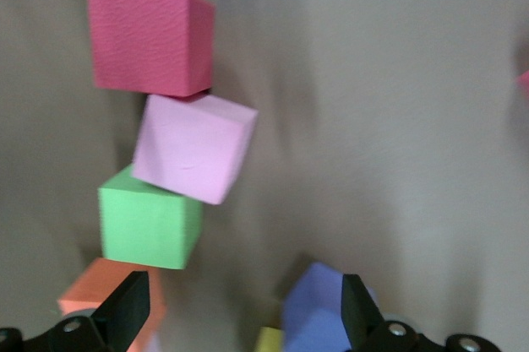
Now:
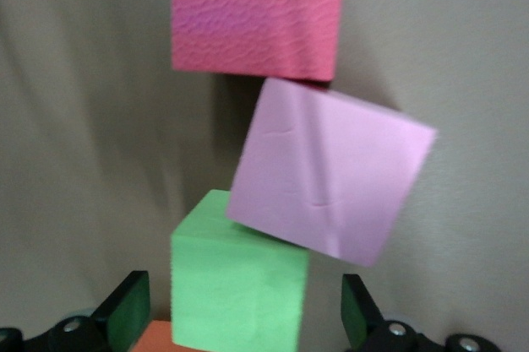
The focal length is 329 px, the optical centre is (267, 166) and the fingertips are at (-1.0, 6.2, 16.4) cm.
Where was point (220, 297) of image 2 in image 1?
[133, 226]
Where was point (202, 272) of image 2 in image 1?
[121, 211]
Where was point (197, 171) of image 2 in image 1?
[126, 145]
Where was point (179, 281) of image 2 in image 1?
[107, 217]
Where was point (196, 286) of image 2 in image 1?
[118, 220]
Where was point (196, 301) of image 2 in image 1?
[119, 230]
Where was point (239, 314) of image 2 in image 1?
[146, 237]
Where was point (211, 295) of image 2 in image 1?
[128, 226]
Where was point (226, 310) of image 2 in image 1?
[138, 235]
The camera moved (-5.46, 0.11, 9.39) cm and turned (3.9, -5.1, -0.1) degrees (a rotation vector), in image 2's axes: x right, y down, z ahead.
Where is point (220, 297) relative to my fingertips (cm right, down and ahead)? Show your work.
In image 1: (133, 226)
Lens distortion: small
Corrected for the turn = (133, 226) rotated by (-3.9, 5.1, 0.1) degrees = (164, 247)
Disparity in x = 164 - 220 = -56 px
Pixels from centre = 164 - 267 = -103 px
Depth = (focal length × move right - pixels from centre × move ahead) / disparity = (329 × (-5.46) - (-103) × 9.39) / (-56) = (-1796.34 - (-967.17)) / (-56) = -829.17 / (-56) = 14.8 cm
Right of the camera = (x - centre x) × depth / focal length = (220 - 267) × 14.8 / 329 = -2.1 cm
Down from the camera = (y - centre y) × depth / focal length = (297 - 166) × 14.8 / 329 = 5.9 cm
From the fingertips = (right, down, depth) - fingertips = (-2.1, 5.9, 14.8) - (-1.0, 6.2, 16.4) = (-1.1, -0.3, -1.6) cm
Between the fingers? yes
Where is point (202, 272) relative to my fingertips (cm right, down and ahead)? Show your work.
In image 1: (121, 211)
Lens distortion: small
Corrected for the turn = (121, 211) rotated by (-3.9, 5.1, 0.1) degrees = (153, 232)
Disparity in x = 153 - 202 = -49 px
Pixels from centre = 153 - 267 = -114 px
Depth = (focal length × move right - pixels from centre × move ahead) / disparity = (329 × (-5.46) - (-114) × 9.39) / (-49) = (-1796.34 - (-1070.46)) / (-49) = -725.88 / (-49) = 14.8 cm
Right of the camera = (x - centre x) × depth / focal length = (202 - 267) × 14.8 / 329 = -2.9 cm
Down from the camera = (y - centre y) × depth / focal length = (272 - 166) × 14.8 / 329 = 4.8 cm
From the fingertips = (right, down, depth) - fingertips = (-2.9, 4.8, 14.8) - (-1.0, 6.2, 16.4) = (-1.9, -1.4, -1.6) cm
Between the fingers? maybe
